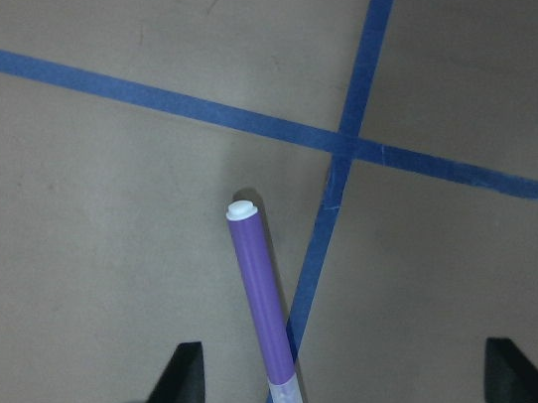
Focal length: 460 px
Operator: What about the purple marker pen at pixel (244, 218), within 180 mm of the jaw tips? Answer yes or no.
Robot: Yes
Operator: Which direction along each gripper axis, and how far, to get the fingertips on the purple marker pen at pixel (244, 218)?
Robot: Left 41 mm, then up 36 mm, then forward 58 mm
